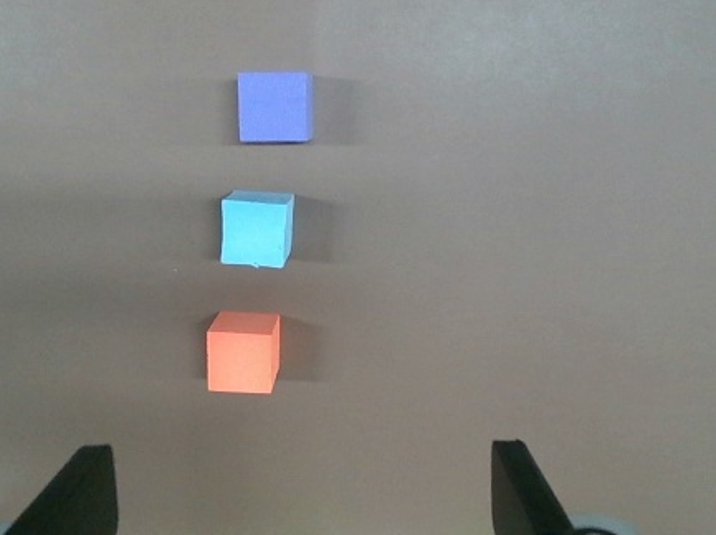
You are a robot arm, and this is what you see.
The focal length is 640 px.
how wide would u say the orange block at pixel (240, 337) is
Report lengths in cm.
Something like 6.7 cm.

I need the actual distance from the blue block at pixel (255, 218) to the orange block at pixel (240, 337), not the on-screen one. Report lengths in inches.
The distance is about 4.6 in.

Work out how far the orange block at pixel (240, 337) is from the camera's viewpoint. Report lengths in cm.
That's 60.1 cm.

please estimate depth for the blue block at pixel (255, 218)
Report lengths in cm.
It's about 57.4 cm away.

